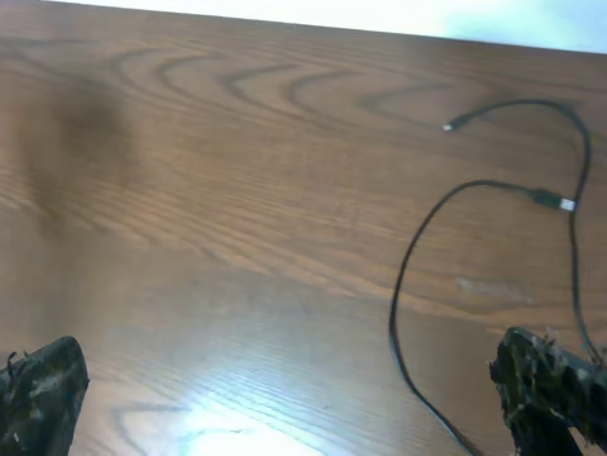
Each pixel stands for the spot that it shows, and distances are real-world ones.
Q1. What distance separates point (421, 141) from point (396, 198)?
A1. The real-world distance between point (421, 141) and point (396, 198) is approximately 3.1 inches.

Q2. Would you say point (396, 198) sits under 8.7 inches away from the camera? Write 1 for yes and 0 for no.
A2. 0

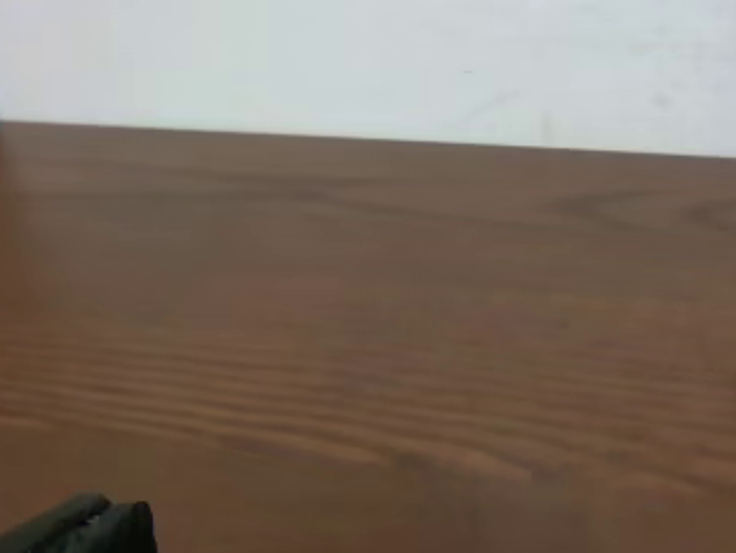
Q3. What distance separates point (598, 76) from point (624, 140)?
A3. The real-world distance between point (598, 76) and point (624, 140) is approximately 2.2 inches.

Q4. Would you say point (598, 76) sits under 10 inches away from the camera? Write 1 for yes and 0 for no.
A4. 0

